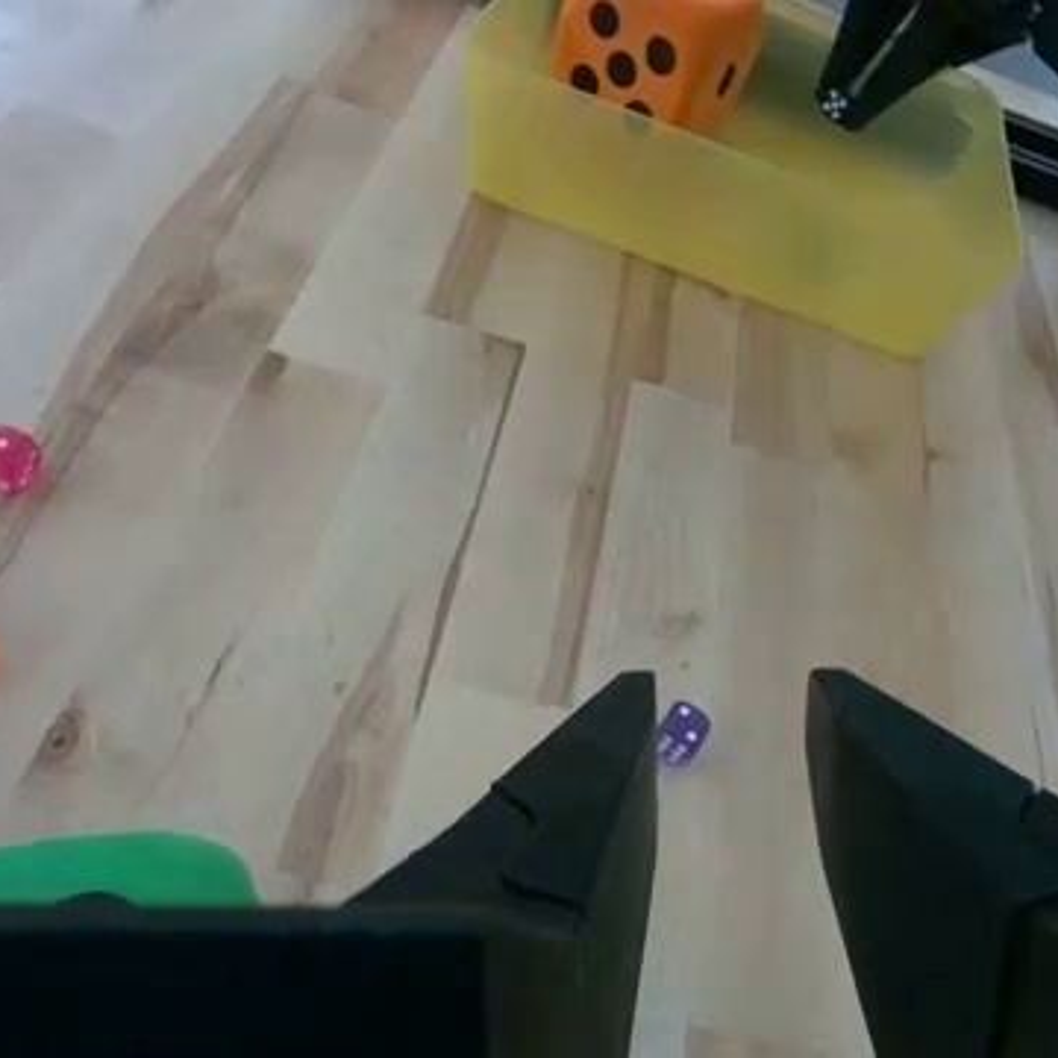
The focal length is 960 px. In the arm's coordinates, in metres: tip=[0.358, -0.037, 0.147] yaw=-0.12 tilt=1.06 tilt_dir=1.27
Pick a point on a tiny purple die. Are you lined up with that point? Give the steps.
Tiny purple die: pixel (689, 733)
Where the gripper would land, going straight down: (495, 1021)
Gap right in the image ≈ 0.047 m
Gap up in the image ≈ 0.079 m
Image right, in the arm's axes = (cos(yaw), sin(yaw)) = (cos(-0.12), sin(-0.12)) = (0.993, -0.120)
Image up, in the arm's axes = (-sin(yaw), cos(yaw)) = (0.120, 0.993)
Move = gap right · image right + gap up · image up = 0.047 · (0.993, -0.120) + 0.079 · (0.120, 0.993) = (0.056, 0.073) m
Goal = tip + move = (0.358, -0.037) + (0.056, 0.073) = (0.414, 0.036) m
Distance to move = √(0.056² + 0.073²) = 0.092 m
Lined up (within 0.02 m)? 0.092 ≥ 0.02, so no
